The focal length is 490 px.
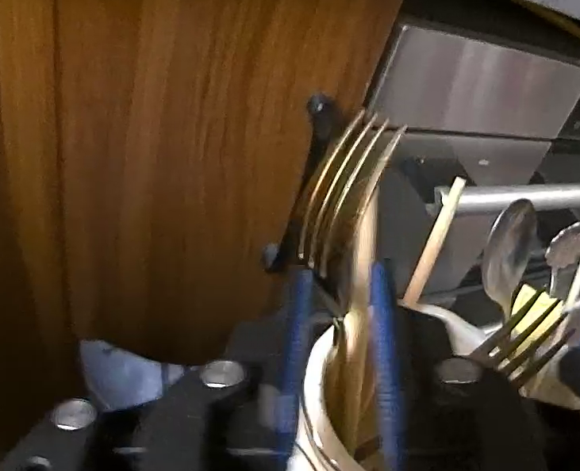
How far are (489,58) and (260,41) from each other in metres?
0.160

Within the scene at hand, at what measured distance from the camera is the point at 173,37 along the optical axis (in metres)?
0.224

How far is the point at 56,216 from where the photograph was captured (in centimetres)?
28.6

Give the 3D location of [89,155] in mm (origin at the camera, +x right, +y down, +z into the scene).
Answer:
(-116, -42, 262)

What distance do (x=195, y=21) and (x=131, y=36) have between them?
0.109ft

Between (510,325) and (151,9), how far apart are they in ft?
0.753

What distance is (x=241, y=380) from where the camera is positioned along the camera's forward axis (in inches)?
3.42

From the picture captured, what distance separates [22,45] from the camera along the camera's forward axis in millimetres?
201

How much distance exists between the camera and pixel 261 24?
0.764 ft

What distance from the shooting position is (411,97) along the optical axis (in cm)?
29.8

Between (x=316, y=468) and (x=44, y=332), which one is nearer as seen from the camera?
(x=316, y=468)

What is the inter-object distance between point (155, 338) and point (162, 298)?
0.062 meters

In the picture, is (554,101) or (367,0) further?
(554,101)

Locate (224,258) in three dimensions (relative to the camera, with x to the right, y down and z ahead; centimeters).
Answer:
(-4.9, 1.8, 36.2)

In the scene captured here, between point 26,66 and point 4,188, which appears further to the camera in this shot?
point 4,188

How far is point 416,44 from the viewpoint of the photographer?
10.58 inches

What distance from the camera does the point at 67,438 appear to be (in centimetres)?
7.2
